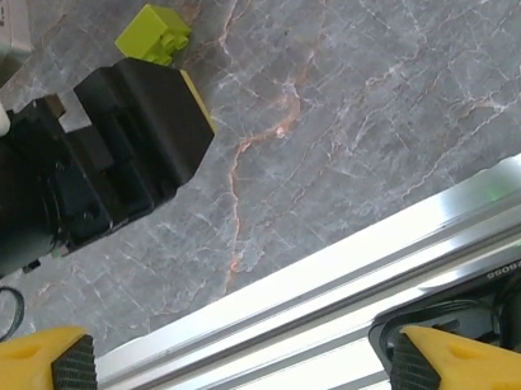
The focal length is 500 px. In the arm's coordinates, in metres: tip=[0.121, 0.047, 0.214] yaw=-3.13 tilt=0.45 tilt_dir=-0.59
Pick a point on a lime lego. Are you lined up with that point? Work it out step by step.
Lime lego: at (153, 33)
Where the gripper would land: (375, 153)
Gap right in the picture ≈ -0.122 m
Gap up in the picture ≈ 0.066 m
Picture right, in the arm's axes = (cos(yaw), sin(yaw)) = (cos(-3.13), sin(-3.13)) = (-1.000, -0.012)
Picture up, in the arm's axes = (-sin(yaw), cos(yaw)) = (0.012, -1.000)
Move = gap right * picture right + gap up * picture up = -0.122 * (-1.000, -0.012) + 0.066 * (0.012, -1.000) = (0.123, -0.065) m
Goal = tip + move = (0.121, 0.047) + (0.123, -0.065) = (0.244, -0.018) m
Distance to move = sqrt(0.123^2 + (-0.065)^2) = 0.139 m
Lined up (within 0.02 m)? 0.139 >= 0.02, so no
